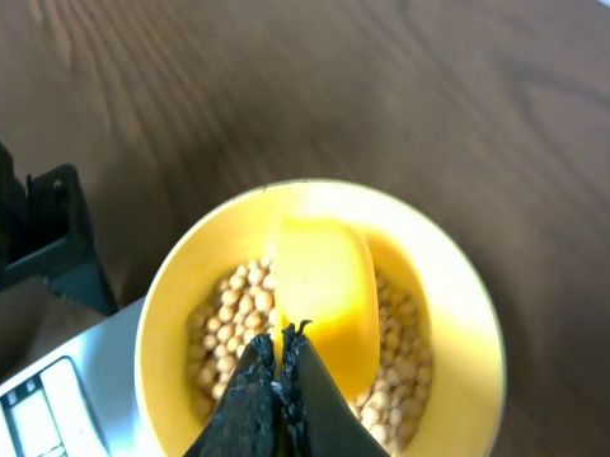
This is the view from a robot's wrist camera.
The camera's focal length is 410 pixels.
[INFO] the bowl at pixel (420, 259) forward separation from the jaw tips along the gripper's pointing direction: 5.8 cm
[INFO] lateral correction for the bowl: right
